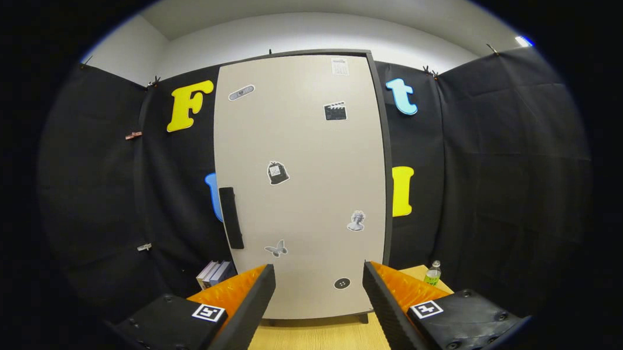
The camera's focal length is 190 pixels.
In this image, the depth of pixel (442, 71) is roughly 0.863 metres.
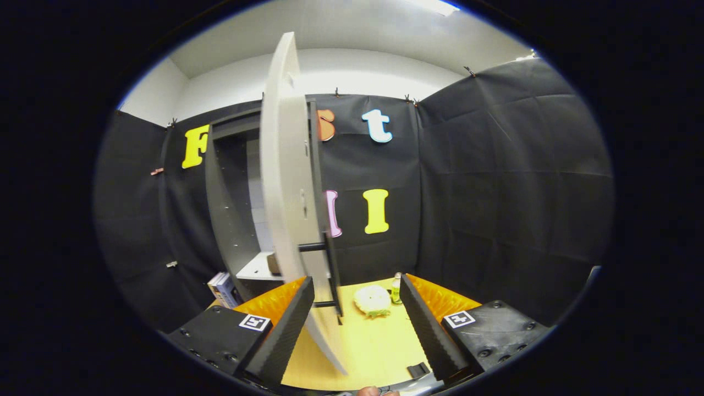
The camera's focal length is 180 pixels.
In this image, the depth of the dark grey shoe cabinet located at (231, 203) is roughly 0.547 metres.
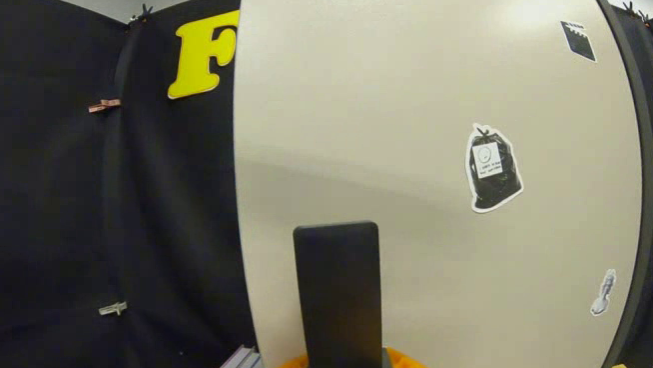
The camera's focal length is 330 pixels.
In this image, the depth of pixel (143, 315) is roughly 0.765 metres.
